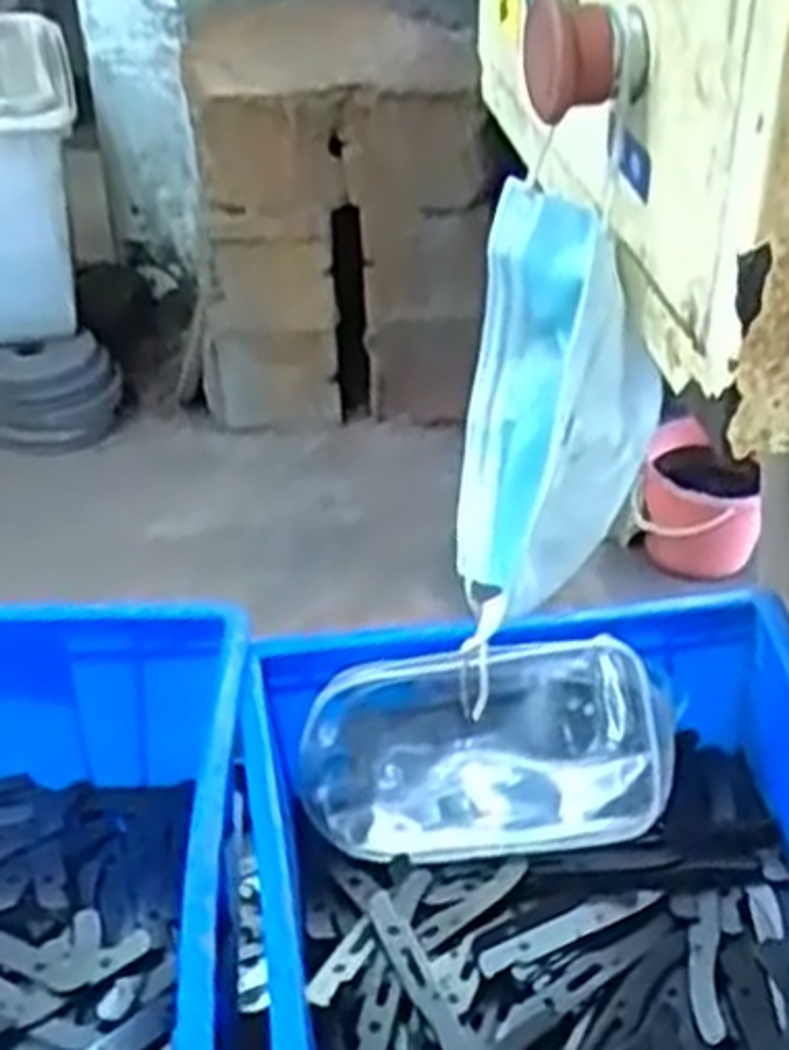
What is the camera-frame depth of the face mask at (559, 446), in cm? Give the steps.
Edges: (545, 189), (479, 718)
Physical size across the view: about 20.0 cm
Apparent size = sqrt((545 - 479)^2 + (718 - 189)^2) = 533 px
Focal length: about 1390 px
Depth = focal length * physical size / apparent size = 1390 * 20.0 / 533 = 52.2 cm
